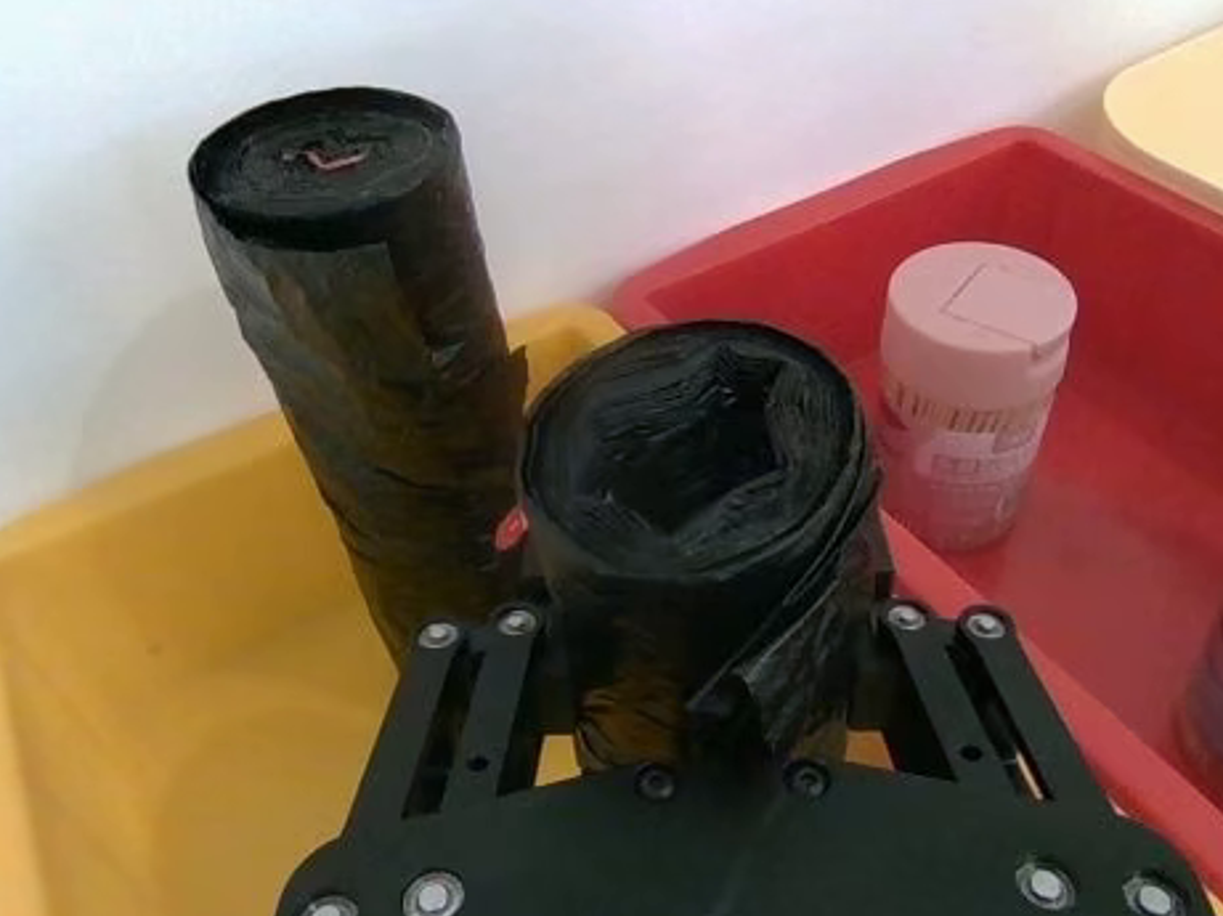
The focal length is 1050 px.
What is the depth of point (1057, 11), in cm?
37.8
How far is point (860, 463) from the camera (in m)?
0.139
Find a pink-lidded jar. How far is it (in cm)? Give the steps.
Location: (980, 314)
Edge pixels: (881, 379), (1048, 413)
Apparent size = √((1048 − 881)² + (413 − 379)²) = 170 px
Real size ≈ 4.6 cm
Distance from the camera = focal length × real size ÷ apparent size = 1050 × 4.6 ÷ 170 = 28.4 cm
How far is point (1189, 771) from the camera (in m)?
0.266
